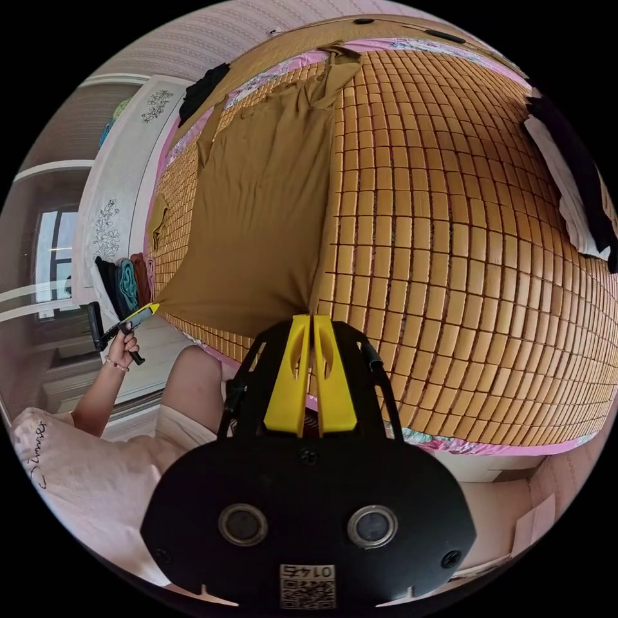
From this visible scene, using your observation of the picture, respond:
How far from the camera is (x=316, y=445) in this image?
0.047m

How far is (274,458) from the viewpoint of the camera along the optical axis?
43 millimetres
